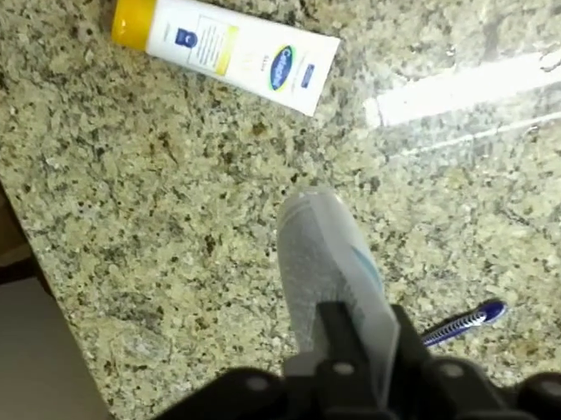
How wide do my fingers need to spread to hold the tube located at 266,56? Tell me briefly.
Roughly 47 mm.
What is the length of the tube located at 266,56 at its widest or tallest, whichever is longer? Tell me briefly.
My estimate is 161 mm.
